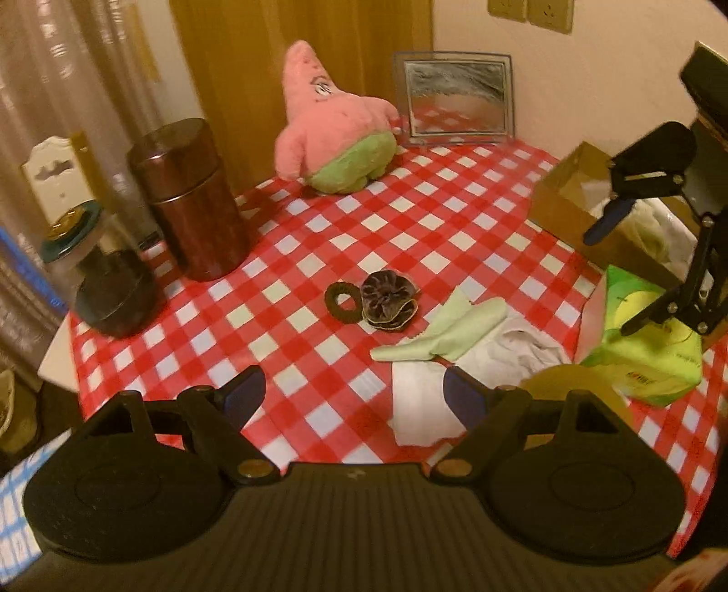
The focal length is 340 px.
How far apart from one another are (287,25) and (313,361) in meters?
0.481

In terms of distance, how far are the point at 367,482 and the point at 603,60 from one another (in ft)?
2.030

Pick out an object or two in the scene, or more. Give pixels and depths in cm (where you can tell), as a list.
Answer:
- brown canister (191, 201): 34.3 cm
- glass jar (100, 278)
- cardboard box (573, 196)
- red checked table (291, 255): 43.6 cm
- pale green cloth (451, 333): 30.1 cm
- mirror (455, 105)

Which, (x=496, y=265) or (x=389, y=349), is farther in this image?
(x=496, y=265)

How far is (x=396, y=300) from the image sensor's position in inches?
13.38

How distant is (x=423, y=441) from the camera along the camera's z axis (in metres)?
0.278

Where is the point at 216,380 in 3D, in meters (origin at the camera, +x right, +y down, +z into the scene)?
(-0.147, 0.098, 0.333)

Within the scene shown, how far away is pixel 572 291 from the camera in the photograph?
0.348 meters

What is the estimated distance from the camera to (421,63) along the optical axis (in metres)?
0.470

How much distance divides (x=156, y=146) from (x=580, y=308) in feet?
1.692

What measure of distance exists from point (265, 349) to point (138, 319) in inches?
7.17

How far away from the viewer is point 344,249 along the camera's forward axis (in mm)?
430

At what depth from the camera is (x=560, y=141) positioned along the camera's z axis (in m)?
0.502

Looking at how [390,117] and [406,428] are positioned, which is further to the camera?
[390,117]

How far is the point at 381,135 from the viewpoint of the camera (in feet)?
1.505

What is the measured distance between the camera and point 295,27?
404 millimetres

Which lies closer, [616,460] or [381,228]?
[616,460]

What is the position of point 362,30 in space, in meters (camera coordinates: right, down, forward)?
(0.015, -0.455, 0.474)
